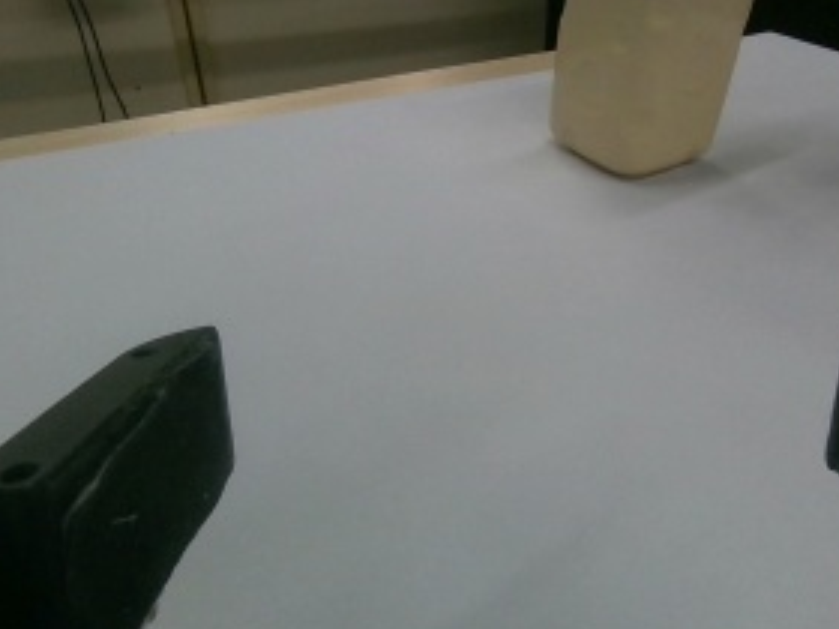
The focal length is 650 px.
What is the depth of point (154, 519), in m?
0.074
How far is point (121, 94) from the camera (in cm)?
133.7
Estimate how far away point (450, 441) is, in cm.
21.5
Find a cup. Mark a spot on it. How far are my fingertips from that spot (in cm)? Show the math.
Where the fingertips would meet: at (520, 352), depth ≈ 11.4 cm
Cup: at (651, 64), depth ≈ 33.3 cm
Ahead = object depth − fingertip depth = 33.3 − 11.4 = 21.9 cm
Right of the fingertips ≈ 8.6 cm
Down from the fingertips ≈ -13.3 cm
Total distance = √(ahead² + right² + down²) = √(21.9² + 8.6² + (-13.3)²) = 27.0 cm
